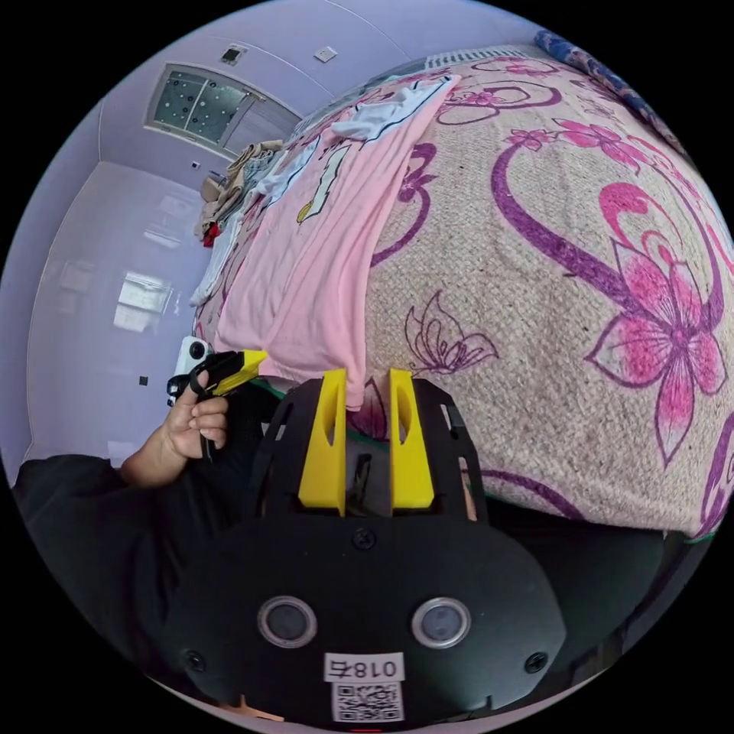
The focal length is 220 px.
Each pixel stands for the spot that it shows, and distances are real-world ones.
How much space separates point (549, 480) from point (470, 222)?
0.680 ft

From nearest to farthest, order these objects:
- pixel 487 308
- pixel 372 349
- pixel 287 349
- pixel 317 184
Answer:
pixel 487 308
pixel 372 349
pixel 287 349
pixel 317 184

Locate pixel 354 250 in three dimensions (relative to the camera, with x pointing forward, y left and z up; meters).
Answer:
(0.222, 0.013, 0.142)

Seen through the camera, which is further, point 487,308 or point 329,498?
point 487,308

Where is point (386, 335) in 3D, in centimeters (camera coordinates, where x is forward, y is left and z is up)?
(18.7, -1.8, 3.5)

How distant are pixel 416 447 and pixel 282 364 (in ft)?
0.837

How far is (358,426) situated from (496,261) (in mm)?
185

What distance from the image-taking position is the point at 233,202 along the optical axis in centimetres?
67.0

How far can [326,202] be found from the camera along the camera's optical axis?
0.974 ft

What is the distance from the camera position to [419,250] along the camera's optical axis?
0.170m

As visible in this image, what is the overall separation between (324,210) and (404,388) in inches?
13.72

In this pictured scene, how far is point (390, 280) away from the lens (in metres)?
0.184

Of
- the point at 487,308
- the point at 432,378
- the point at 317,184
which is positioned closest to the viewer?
the point at 487,308

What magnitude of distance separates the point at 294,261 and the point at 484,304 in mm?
290

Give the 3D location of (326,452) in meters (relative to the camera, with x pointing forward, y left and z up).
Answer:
(0.074, 0.014, -0.028)

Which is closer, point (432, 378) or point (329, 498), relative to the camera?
point (329, 498)

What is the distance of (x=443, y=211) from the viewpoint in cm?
16.2

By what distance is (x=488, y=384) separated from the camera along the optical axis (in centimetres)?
13.5

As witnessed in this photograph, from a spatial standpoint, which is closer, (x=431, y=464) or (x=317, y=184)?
(x=431, y=464)

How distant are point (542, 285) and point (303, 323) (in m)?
0.248

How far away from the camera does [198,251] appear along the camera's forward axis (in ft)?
6.448

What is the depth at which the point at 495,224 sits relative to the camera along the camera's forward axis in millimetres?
130

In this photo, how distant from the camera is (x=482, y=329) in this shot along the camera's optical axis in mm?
135
